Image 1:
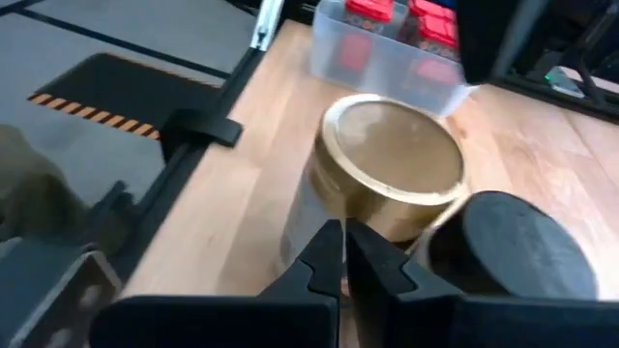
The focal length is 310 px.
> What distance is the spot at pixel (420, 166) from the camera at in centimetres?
12.6 cm
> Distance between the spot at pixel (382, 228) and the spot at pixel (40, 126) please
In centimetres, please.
157.4 cm
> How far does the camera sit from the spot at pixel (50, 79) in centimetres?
140.5 cm
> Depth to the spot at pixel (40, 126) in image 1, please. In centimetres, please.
122.2 cm
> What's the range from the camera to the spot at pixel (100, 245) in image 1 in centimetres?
14.8 cm
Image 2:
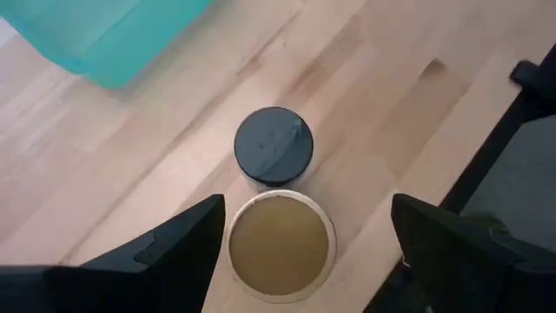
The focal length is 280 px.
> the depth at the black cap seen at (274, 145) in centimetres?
15.6 cm
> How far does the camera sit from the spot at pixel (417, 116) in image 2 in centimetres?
28.3 cm
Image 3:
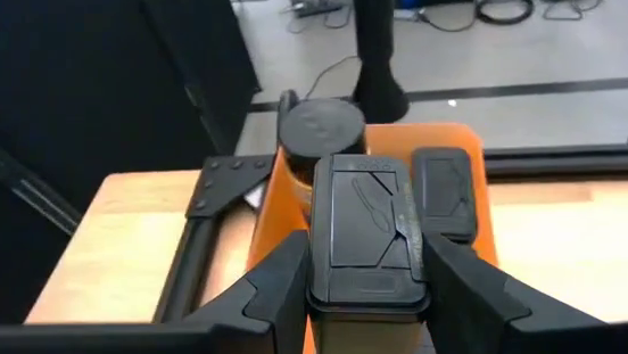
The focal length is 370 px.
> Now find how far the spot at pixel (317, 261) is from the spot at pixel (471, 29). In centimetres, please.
208.2 cm
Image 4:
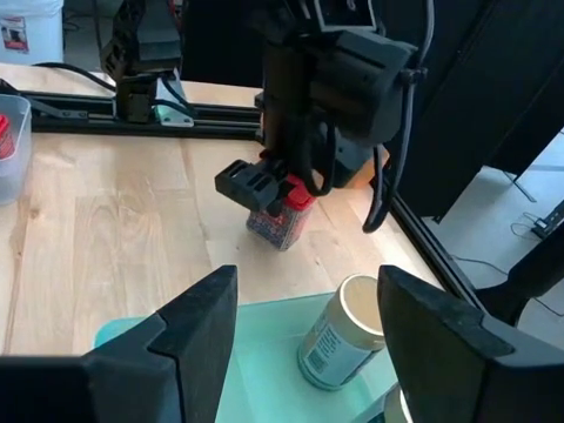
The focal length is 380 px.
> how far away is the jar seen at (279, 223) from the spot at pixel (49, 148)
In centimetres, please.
32.0 cm
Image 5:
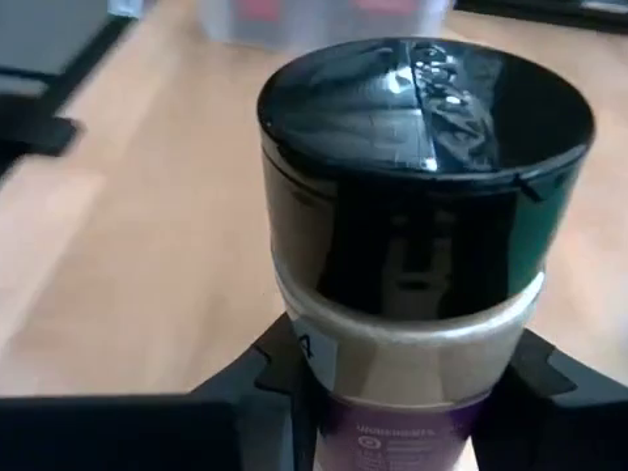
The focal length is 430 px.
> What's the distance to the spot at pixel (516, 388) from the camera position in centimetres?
6.6 cm
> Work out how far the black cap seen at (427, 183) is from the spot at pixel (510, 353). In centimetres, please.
3.7 cm
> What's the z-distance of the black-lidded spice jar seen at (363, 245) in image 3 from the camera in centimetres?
9.4 cm
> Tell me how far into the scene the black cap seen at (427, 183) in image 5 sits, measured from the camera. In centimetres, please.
4.3 cm
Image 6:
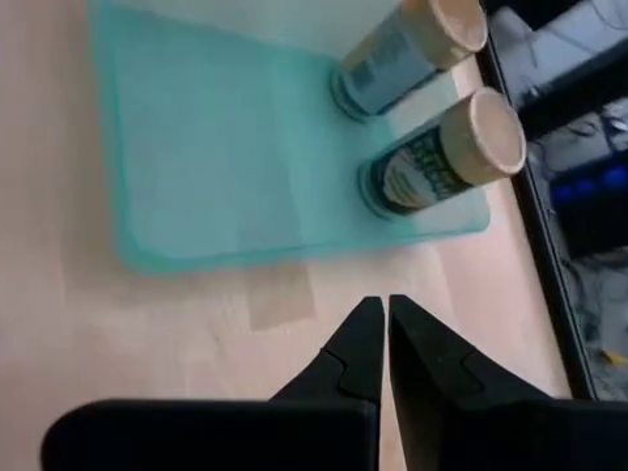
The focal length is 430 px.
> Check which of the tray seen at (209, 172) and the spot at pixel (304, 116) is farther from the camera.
the spot at pixel (304, 116)
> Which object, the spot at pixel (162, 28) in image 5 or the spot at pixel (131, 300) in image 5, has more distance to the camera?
the spot at pixel (162, 28) in image 5
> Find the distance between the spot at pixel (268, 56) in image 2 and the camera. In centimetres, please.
28.5 cm
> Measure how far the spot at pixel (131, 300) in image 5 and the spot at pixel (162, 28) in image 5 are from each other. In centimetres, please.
24.8 cm
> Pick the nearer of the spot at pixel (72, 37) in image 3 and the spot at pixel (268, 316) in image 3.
the spot at pixel (268, 316) in image 3
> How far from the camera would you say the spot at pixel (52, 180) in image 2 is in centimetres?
25.2 cm
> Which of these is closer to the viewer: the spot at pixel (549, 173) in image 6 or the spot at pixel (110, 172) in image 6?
the spot at pixel (110, 172) in image 6
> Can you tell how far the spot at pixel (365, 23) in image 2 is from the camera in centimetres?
29.8 cm
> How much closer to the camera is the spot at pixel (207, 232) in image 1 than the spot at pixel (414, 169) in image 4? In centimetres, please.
150.1 cm
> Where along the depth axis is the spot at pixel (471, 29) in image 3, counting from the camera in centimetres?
185.5 cm
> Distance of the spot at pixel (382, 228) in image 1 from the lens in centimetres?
11.3 cm
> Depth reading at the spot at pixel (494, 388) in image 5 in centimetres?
7.3 cm
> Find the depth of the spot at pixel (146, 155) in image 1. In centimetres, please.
125.2 cm
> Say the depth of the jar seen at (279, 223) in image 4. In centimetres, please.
44.4 cm
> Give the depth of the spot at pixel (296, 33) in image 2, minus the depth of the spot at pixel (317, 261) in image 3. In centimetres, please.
20.0 cm
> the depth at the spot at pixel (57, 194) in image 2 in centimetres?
25.0 cm
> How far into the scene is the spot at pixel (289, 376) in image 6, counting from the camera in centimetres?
26.8 cm
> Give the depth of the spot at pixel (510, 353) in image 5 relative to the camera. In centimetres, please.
6.4 cm
